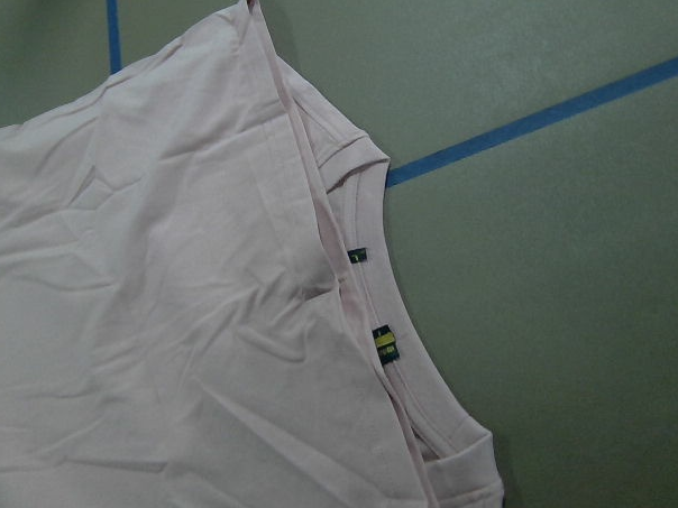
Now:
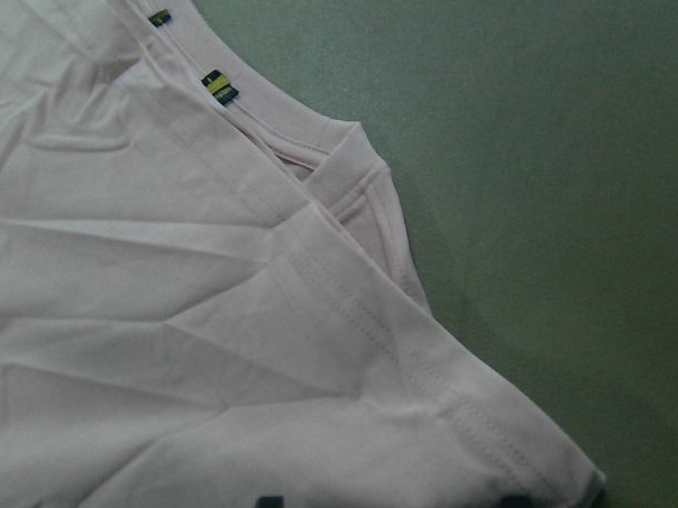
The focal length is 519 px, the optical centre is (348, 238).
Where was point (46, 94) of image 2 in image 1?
[257, 291]
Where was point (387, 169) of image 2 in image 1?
[501, 492]
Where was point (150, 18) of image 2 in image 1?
[349, 252]
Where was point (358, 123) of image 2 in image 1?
[490, 434]
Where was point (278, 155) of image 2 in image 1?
[414, 429]
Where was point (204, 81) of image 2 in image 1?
[375, 333]
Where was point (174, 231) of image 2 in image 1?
[315, 459]
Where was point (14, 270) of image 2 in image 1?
[198, 432]
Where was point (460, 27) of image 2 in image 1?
[616, 376]
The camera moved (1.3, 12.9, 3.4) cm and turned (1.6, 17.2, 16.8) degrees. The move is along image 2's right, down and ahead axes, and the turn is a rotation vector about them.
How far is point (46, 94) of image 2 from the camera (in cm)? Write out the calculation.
Same point in image 1: (257, 291)
Lens distortion: small
Corrected for the turn = (257, 291) rotated by (-1.6, -17.2, -16.8) degrees = (108, 363)
Shift in y = 363 − 94 = 269 px
Pixels from centre = 363 − 238 = 125 px
Depth = (focal length × move down − pixels from centre × move ahead) / shift = (519 × 12.9 − 125 × 3.4) / 269 = (6695.1 − 425) / 269 = 6270.1 / 269 = 23.3 cm
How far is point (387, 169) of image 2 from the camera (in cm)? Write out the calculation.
Same point in image 1: (501, 492)
Lens distortion: small
Corrected for the turn = (501, 492) rotated by (-1.6, -17.2, -16.8) degrees = (409, 463)
Shift in y = 463 − 169 = 294 px
Pixels from centre = 463 − 238 = 225 px
Depth = (focal length × move down − pixels from centre × move ahead) / shift = (519 × 12.9 − 225 × 3.4) / 294 = (6695.1 − 765) / 294 = 5930.1 / 294 = 20.2 cm
